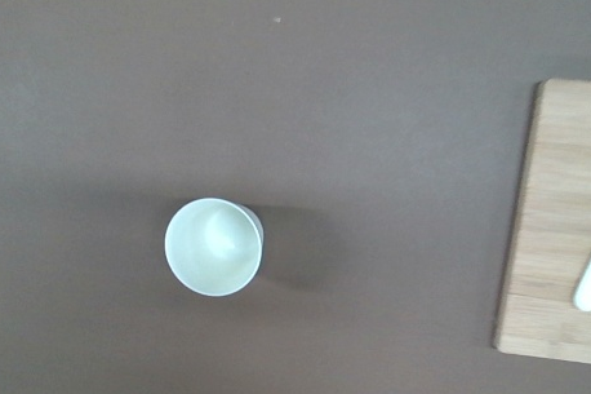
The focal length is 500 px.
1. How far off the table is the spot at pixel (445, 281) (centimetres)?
0.0 centimeters
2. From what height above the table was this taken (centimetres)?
45.0 centimeters
